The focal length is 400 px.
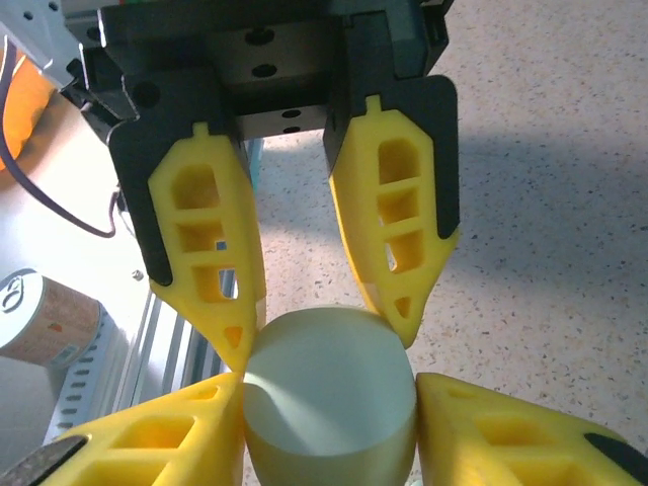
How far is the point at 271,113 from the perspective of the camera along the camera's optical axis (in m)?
0.125

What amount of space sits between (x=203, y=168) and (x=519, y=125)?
0.318 meters

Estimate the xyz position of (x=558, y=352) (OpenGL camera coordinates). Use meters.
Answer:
(0.142, -0.064, -0.239)

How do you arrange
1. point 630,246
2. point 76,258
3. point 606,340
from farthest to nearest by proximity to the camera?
point 76,258
point 630,246
point 606,340

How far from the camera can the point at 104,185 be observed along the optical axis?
490mm

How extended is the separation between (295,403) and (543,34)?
16.85 inches

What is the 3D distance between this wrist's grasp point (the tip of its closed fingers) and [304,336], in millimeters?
15

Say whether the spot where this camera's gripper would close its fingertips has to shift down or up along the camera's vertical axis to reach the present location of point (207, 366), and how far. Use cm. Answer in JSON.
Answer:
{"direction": "down", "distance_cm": 6.0}

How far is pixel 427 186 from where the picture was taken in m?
0.097

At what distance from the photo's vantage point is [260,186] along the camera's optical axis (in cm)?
39.6

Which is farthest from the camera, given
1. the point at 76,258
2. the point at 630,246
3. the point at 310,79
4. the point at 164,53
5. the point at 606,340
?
the point at 76,258

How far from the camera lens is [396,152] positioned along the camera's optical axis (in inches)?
3.86

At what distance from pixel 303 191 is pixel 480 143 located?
16.1 centimetres

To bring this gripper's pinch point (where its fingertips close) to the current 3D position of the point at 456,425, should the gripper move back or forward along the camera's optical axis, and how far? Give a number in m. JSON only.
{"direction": "back", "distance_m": 0.028}

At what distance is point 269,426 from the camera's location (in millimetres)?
79

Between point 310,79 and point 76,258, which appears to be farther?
point 76,258

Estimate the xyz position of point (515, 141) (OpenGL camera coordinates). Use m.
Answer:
(0.156, 0.087, -0.323)

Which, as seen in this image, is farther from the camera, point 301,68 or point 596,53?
point 596,53

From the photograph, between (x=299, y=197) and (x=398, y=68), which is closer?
(x=398, y=68)

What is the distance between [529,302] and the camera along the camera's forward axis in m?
0.259

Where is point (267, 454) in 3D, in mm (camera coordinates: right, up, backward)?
(-11, -41, -77)

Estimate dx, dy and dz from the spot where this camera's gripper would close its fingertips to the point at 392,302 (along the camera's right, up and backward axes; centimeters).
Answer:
(1.6, 2.0, -1.1)

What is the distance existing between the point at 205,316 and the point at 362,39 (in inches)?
2.95

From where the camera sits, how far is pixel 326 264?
0.325 meters

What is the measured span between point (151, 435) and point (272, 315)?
0.247 meters

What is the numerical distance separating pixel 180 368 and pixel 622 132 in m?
0.389

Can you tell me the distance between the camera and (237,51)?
9.1 centimetres
